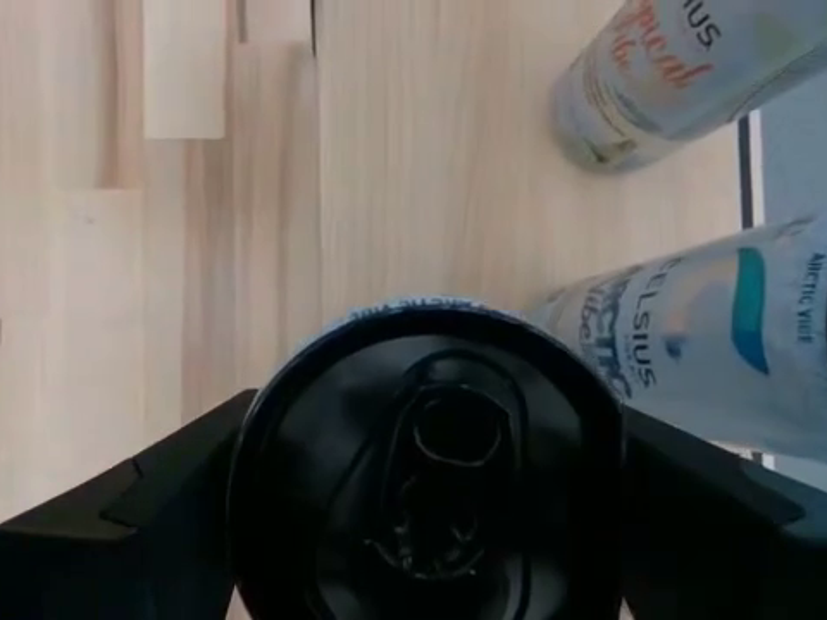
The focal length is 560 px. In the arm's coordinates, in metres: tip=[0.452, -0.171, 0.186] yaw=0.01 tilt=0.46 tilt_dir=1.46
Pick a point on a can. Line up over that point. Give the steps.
Can: pixel (424, 457)
Where the gripper would land: (424, 409)
Gap right in the image ≈ -0.004 m
Gap up in the image ≈ -0.005 m
Image right, in the arm's axes = (cos(yaw), sin(yaw)) = (cos(0.01), sin(0.01)) = (1.000, 0.010)
Image up, in the arm's axes = (-sin(yaw), cos(yaw)) = (-0.010, 1.000)
Move = gap right × image right + gap up × image up = -0.004 × (1.000, 0.010) + (-0.005) × (-0.010, 1.000) = (-0.004, -0.005) m
Target = tip + move = (0.452, -0.171) + (-0.004, -0.005) = (0.448, -0.176) m
Distance to move = √((-0.004)² + (-0.005)²) = 0.006 m
Already lined up (within 0.02 m)? 0.006 < 0.02, so yes
